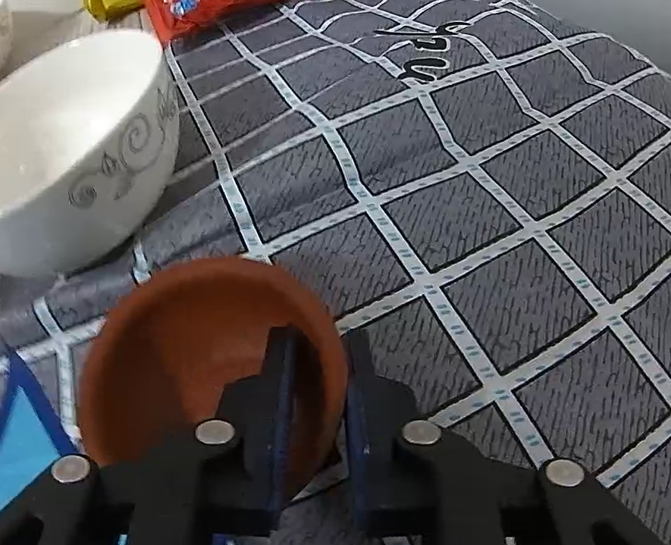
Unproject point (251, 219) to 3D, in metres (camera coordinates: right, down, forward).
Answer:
(-0.030, -0.019, 0.167)

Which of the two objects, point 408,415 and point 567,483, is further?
point 408,415

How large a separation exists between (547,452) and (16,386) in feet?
0.593

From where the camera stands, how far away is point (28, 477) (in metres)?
0.123

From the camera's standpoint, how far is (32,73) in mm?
184

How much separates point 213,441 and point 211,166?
0.464 ft

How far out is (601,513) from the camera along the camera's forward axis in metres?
0.059

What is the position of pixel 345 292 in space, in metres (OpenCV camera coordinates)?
(0.003, 0.006, 0.147)

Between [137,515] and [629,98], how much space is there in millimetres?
227

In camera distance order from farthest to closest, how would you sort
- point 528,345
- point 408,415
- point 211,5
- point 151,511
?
1. point 211,5
2. point 528,345
3. point 408,415
4. point 151,511

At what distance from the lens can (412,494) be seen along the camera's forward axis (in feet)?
0.235

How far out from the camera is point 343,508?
11.0 centimetres

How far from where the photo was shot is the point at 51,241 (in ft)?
0.442

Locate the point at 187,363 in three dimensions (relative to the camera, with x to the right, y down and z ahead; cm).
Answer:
(-4.2, 2.6, 12.7)

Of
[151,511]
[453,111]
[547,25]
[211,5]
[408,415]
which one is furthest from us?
[211,5]

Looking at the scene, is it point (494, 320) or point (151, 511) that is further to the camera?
point (494, 320)

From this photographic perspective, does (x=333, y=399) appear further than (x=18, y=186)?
No

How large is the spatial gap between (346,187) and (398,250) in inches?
1.40

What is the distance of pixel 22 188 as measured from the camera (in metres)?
0.185

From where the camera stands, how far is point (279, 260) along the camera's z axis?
0.158 metres

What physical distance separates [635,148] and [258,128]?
165 mm

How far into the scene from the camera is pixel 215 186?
0.566ft

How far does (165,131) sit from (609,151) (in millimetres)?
172
